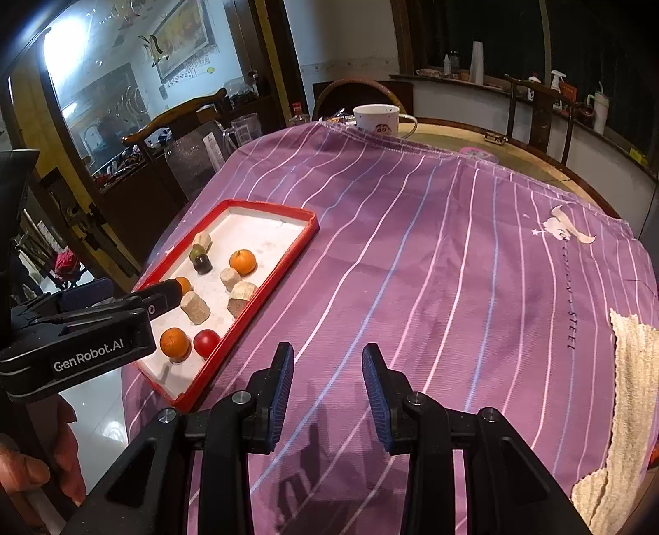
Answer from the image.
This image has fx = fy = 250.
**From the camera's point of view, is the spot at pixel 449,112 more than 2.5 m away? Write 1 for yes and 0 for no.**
0

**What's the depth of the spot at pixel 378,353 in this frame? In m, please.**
0.109 m, roughly.

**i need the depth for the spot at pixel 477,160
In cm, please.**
It's 42.6 cm away.

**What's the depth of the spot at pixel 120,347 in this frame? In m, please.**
0.077 m from the camera.

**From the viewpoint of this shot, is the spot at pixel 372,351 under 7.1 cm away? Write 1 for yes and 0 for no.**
0

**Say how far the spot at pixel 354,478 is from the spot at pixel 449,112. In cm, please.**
171.3 cm or so.

